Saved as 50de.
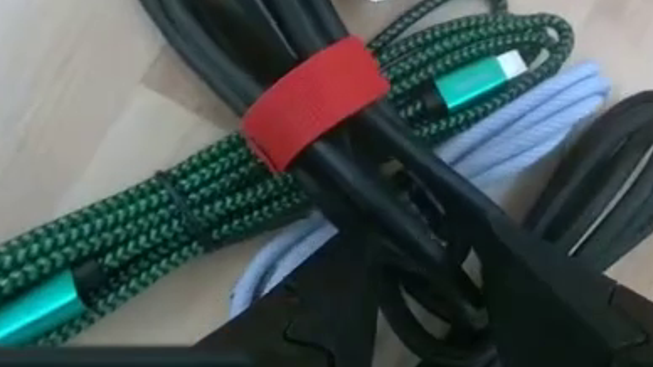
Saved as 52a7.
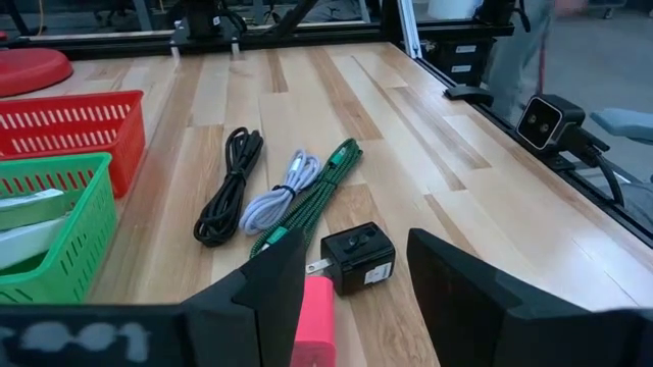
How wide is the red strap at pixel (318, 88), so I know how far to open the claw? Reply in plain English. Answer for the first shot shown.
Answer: Somewhere near 1.3 centimetres.
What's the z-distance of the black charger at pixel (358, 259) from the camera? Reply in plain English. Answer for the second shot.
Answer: I'd estimate 20.2 centimetres.
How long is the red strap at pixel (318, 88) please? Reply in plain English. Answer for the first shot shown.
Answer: 2.7 centimetres.
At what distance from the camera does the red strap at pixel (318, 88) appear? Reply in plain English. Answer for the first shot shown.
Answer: Depth: 9.5 centimetres.
